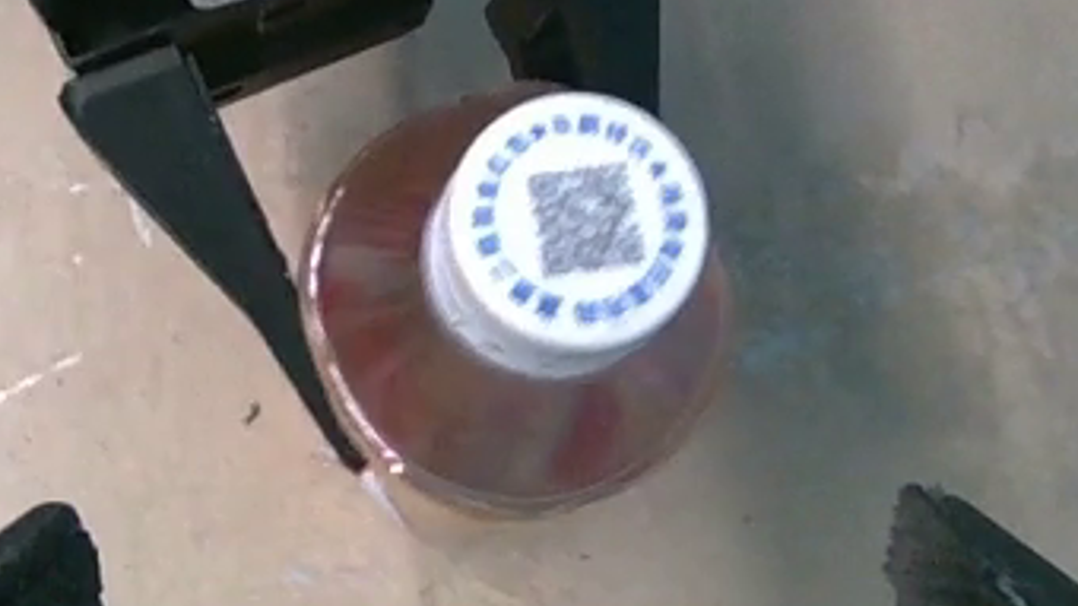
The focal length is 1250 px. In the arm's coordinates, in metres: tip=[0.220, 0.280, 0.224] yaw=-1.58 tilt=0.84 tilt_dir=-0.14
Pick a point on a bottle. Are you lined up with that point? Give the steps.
Bottle: at (515, 287)
Where the gripper would land if lowered vertically: (363, 583)
Error right in the picture ≈ 0.007 m
Error up in the picture ≈ 0.029 m
Picture right, in the arm's axes = (cos(yaw), sin(yaw)) = (cos(-1.58), sin(-1.58)) = (-0.009, -1.000)
Picture up, in the arm's axes = (-sin(yaw), cos(yaw)) = (1.000, -0.009)
Move = error right * picture right + error up * picture up = 0.007 * (-0.009, -1.000) + 0.029 * (1.000, -0.009) = (0.029, -0.007) m
Target = tip + move = (0.220, 0.280) + (0.029, -0.007) = (0.249, 0.273) m
Distance to move = sqrt(0.029^2 + (-0.007)^2) = 0.030 m
Lined up (within 0.02 m)? 0.030 >= 0.02, so no
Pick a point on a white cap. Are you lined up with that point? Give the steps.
White cap: at (572, 223)
Where the gripper would land if lowered vertically: (363, 583)
Error right in the picture ≈ 0.013 m
Error up in the picture ≈ 0.036 m
Picture right, in the arm's axes = (cos(yaw), sin(yaw)) = (cos(-1.58), sin(-1.58)) = (-0.009, -1.000)
Picture up, in the arm's axes = (-sin(yaw), cos(yaw)) = (1.000, -0.009)
Move = error right * picture right + error up * picture up = 0.013 * (-0.009, -1.000) + 0.036 * (1.000, -0.009) = (0.036, -0.013) m
Target = tip + move = (0.220, 0.280) + (0.036, -0.013) = (0.256, 0.267) m
Distance to move = sqrt(0.036^2 + (-0.013)^2) = 0.038 m
Lined up (within 0.02 m)? 0.038 >= 0.02, so no
